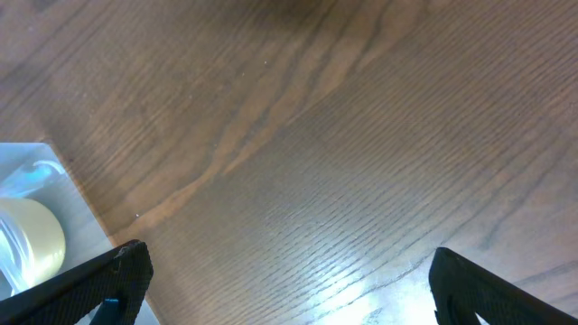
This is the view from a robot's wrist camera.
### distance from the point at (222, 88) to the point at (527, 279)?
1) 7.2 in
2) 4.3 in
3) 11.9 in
3) 11.9 in

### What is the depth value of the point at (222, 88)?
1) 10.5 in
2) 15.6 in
1) 10.5 in

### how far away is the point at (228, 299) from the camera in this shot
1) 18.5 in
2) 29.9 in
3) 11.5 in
3) 11.5 in

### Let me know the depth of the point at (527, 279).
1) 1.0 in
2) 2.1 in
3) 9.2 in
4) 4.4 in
3) 9.2 in

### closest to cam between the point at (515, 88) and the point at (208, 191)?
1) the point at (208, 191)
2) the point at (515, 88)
2) the point at (515, 88)

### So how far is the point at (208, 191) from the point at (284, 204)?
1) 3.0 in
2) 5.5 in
1) 3.0 in

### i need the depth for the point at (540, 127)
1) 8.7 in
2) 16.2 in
1) 8.7 in

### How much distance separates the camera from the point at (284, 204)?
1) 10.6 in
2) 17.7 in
1) 10.6 in

